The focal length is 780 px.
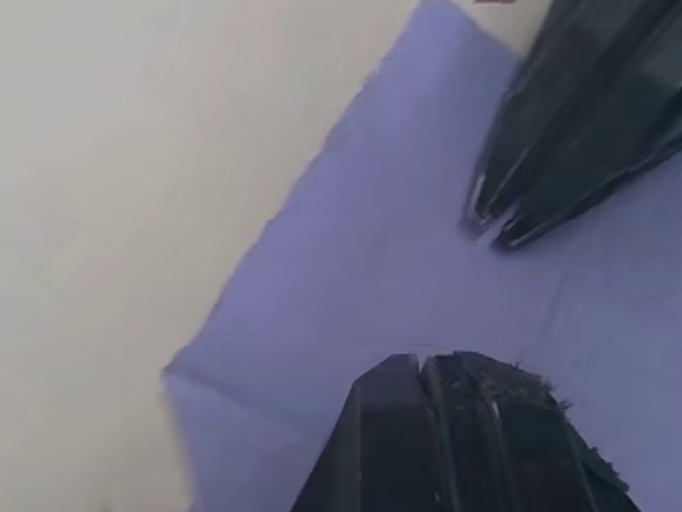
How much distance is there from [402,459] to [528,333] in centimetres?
5.6

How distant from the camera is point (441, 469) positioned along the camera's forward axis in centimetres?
6.5

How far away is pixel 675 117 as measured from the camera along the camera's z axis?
10.5 centimetres

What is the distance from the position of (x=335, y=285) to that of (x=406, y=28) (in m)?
0.062

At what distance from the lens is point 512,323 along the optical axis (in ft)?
0.385

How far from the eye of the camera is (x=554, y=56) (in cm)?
11.2

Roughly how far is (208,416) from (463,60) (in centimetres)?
8.2

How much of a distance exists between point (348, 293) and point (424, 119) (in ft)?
0.125

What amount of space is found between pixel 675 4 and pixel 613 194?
0.108 feet

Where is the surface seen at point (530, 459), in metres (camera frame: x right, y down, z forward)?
(0.016, 0.017, 0.065)

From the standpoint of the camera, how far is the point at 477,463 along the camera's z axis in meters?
0.065

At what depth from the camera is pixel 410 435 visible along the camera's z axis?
0.226 feet

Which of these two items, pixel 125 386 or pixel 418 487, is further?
pixel 125 386

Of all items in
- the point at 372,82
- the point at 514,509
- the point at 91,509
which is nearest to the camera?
the point at 514,509

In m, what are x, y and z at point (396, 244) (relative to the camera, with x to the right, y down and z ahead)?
(0.009, -0.002, 0.125)

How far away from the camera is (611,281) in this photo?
12.1 centimetres

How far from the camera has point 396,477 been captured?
2.53 inches

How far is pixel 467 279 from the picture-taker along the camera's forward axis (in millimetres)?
122

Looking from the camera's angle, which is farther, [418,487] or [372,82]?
[372,82]

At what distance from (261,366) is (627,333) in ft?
0.182

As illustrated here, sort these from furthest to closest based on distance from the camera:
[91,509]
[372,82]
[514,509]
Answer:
[372,82]
[91,509]
[514,509]

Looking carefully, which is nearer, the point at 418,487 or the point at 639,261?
the point at 418,487

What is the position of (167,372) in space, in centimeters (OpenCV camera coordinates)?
(-2.6, 1.7, 11.6)
